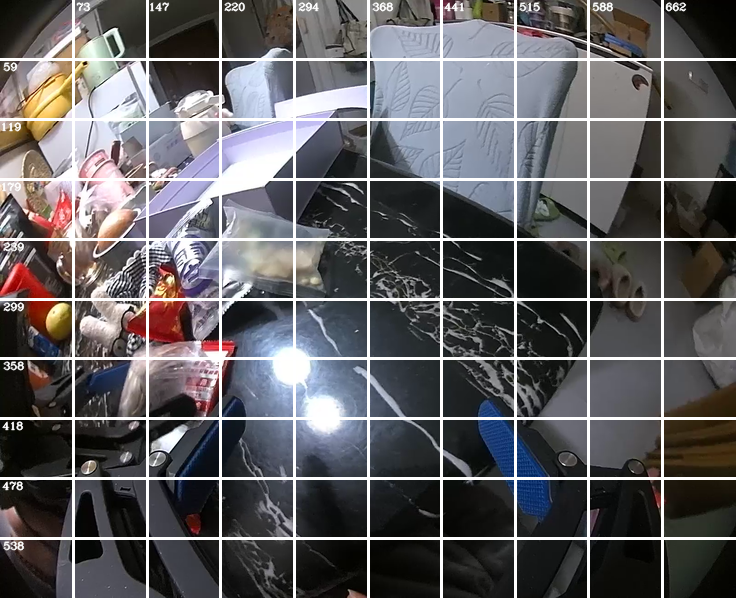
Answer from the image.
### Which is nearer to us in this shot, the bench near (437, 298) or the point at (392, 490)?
the point at (392, 490)

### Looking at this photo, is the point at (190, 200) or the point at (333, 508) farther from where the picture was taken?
the point at (190, 200)

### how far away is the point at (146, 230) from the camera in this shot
0.266 metres

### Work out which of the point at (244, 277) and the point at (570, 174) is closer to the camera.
the point at (244, 277)

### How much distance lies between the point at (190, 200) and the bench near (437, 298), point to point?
0.382 metres

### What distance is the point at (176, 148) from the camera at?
0.529 metres

